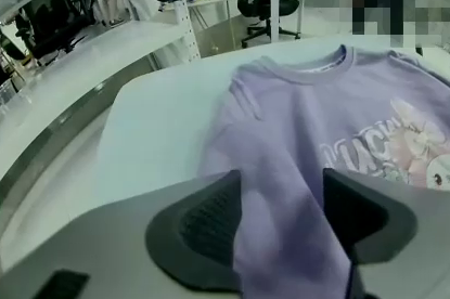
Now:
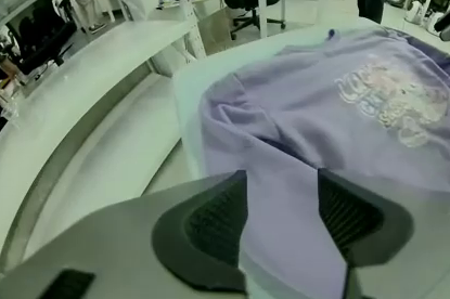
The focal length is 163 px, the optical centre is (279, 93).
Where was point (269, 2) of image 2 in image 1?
[283, 12]
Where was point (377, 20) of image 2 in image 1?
[397, 38]
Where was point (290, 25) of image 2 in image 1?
[304, 37]
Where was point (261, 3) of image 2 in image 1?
[274, 13]
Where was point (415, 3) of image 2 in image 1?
[439, 24]
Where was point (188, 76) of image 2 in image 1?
[129, 99]
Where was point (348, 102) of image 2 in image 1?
hidden
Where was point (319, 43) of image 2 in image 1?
[312, 67]
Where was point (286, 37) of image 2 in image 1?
[269, 54]
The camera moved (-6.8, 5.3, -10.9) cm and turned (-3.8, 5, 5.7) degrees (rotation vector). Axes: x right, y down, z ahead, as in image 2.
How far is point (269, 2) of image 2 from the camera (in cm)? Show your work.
Same point in image 1: (283, 12)
Lens distortion: too large to triangulate
Depth by eye ≈ 149.0 cm
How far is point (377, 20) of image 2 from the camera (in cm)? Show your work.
Same point in image 1: (397, 38)
Lens distortion: too large to triangulate
Depth by eye ≈ 148.1 cm
